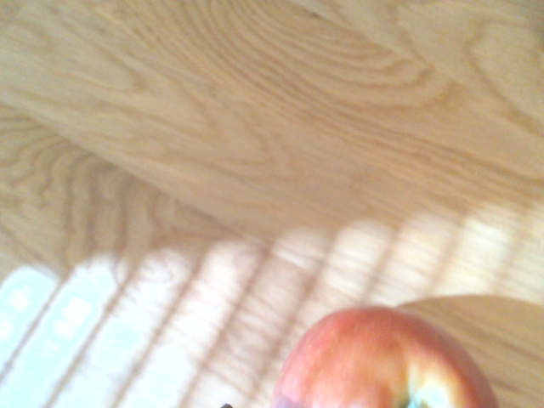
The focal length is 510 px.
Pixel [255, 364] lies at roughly 7.5 inches from the camera.
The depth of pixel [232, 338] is 7.6 inches.
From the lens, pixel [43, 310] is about 7.8 inches away.
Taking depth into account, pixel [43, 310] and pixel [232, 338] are 2.9 inches apart.
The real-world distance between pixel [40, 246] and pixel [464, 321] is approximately 6.5 inches.
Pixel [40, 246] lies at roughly 8.0 inches from the camera.
